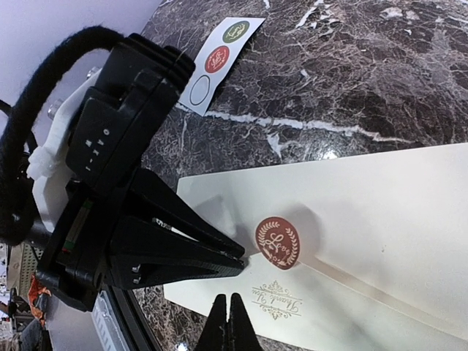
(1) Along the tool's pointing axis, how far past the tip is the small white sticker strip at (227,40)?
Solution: 20.2 cm
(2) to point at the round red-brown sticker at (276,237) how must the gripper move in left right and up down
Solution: 2.6 cm right, then 0.1 cm up
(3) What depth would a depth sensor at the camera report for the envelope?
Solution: 11.5 cm
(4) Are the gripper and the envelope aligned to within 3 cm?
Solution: no
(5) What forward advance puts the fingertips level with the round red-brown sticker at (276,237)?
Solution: 4.2 cm
